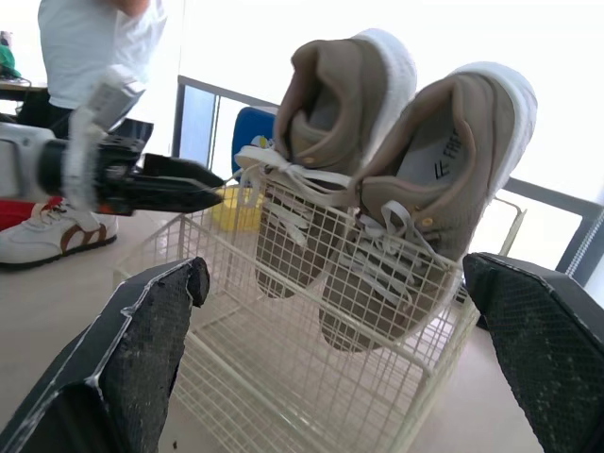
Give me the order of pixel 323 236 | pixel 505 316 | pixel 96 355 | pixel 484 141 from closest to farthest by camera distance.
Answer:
1. pixel 96 355
2. pixel 505 316
3. pixel 484 141
4. pixel 323 236

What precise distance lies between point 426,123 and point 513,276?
20.7 centimetres

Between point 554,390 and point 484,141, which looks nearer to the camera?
point 554,390

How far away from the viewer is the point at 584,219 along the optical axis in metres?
0.659

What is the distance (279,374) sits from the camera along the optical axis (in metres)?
0.377

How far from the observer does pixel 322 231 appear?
0.328 metres

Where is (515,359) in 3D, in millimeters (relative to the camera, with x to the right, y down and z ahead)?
(46, 29, 79)

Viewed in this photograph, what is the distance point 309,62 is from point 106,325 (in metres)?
0.271

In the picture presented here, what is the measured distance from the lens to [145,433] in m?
0.066

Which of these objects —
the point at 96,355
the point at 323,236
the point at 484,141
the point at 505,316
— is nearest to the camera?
the point at 96,355

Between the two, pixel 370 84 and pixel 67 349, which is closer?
pixel 67 349

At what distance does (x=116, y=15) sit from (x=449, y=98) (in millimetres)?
1089

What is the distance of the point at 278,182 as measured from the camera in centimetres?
33.0

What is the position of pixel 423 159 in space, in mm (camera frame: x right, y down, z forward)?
(89, -51, 277)

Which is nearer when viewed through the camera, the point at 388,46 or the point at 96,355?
the point at 96,355

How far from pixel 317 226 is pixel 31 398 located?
28.0 cm

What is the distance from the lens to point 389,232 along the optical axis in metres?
0.280

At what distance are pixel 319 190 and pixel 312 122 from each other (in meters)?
0.061

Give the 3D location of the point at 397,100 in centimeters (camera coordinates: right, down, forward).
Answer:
(7.3, -9.9, 28.8)

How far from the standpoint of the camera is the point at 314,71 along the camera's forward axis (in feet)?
0.961

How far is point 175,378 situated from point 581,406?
80 mm

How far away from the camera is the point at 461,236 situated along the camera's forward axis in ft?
0.830

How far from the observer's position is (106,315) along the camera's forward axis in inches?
2.63
